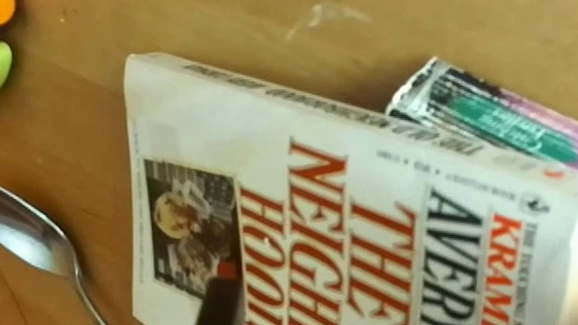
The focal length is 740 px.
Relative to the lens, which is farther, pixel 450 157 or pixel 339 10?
pixel 339 10

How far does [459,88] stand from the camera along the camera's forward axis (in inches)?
8.01

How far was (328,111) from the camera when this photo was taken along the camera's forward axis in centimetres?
19.9

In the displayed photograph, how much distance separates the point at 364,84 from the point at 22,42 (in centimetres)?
16.7

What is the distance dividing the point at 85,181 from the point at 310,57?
0.141 meters

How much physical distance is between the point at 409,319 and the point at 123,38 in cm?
16.2

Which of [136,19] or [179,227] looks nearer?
[179,227]

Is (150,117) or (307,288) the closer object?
(307,288)

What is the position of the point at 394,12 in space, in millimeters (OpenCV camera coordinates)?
(31, -43, 220)

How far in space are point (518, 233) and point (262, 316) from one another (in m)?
0.093

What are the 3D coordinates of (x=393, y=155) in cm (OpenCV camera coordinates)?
(2.6, -0.1, 18.0)

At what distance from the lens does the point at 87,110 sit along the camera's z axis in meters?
0.316

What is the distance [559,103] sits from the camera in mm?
202

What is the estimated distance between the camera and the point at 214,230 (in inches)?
9.22

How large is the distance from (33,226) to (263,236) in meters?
0.173

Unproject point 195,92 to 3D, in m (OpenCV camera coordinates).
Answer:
(-0.028, -0.021, 0.228)

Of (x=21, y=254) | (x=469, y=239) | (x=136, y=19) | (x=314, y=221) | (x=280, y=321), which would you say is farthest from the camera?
(x=21, y=254)

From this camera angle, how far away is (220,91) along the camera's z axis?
8.68 inches

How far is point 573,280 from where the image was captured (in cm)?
15.9

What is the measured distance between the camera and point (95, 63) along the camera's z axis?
30.3cm

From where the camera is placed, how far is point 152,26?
0.911 ft

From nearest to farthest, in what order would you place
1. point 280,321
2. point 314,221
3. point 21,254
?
point 314,221 → point 280,321 → point 21,254

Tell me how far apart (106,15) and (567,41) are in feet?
0.565
